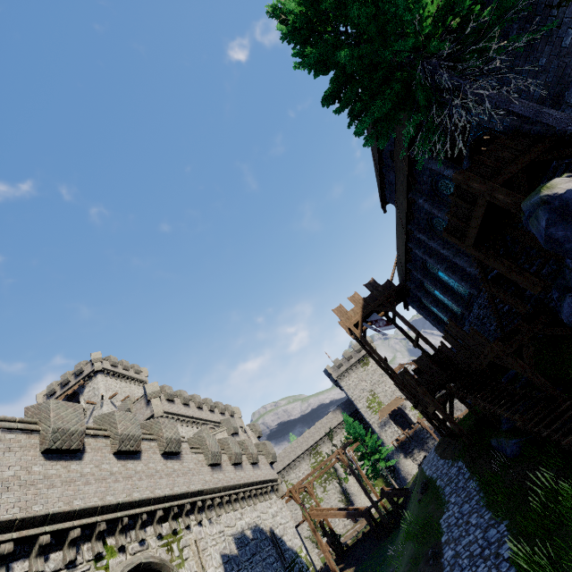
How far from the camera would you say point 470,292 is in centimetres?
1930

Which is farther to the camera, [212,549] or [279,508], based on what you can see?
[279,508]

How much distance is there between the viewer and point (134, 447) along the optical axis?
42.6 feet

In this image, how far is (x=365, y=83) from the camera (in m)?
8.73

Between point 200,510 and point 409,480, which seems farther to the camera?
point 409,480

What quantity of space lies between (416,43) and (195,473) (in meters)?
20.8

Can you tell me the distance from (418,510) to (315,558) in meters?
28.7

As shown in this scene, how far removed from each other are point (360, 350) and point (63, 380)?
51224 millimetres

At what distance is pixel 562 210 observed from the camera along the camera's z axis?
5.66 metres

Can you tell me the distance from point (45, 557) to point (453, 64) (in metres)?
18.8

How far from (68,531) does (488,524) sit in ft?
48.2

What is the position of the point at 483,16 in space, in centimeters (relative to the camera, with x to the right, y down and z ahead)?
(510, -697, 739)

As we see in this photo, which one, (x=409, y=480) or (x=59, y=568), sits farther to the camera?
(x=409, y=480)

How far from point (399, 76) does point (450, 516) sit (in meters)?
18.0

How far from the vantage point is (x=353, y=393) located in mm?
55250

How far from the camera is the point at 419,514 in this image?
16.1 m

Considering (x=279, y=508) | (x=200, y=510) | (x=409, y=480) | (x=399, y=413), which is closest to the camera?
(x=200, y=510)

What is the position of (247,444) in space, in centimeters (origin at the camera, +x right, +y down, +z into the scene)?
(-314, 1280, 2308)

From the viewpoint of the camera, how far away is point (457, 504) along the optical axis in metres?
13.4

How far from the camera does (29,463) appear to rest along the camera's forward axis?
9.24 metres

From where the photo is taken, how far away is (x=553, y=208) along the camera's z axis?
5809 mm

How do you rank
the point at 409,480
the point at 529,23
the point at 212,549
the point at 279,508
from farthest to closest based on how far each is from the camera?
the point at 409,480 → the point at 279,508 → the point at 212,549 → the point at 529,23

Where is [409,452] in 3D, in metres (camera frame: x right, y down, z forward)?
(20.83, 28.05, 48.12)
